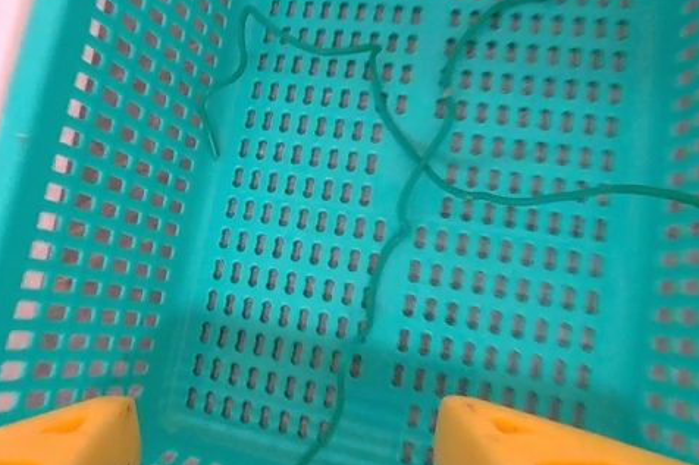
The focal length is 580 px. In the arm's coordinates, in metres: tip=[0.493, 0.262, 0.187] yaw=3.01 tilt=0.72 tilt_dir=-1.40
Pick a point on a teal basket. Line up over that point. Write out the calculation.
Teal basket: pixel (516, 329)
Spot straight below the gripper: (383, 371)
Offset right in the image ≈ 0.056 m
Offset up in the image ≈ 0.018 m
Image right, in the arm's axes = (cos(yaw), sin(yaw)) = (cos(3.01), sin(3.01)) = (-0.991, 0.131)
Image up, in the arm's axes = (-sin(yaw), cos(yaw)) = (-0.131, -0.991)
Move = offset right × image right + offset up × image up = 0.056 × (-0.991, 0.131) + 0.018 × (-0.131, -0.991) = (-0.058, -0.011) m
New position = tip + move = (0.493, 0.262) + (-0.058, -0.011) = (0.435, 0.251) m
Length of the move = √((-0.058)² + (-0.011)²) = 0.059 m
Lined up before moving (within 0.02 m)? 0.059 ≥ 0.02, so no
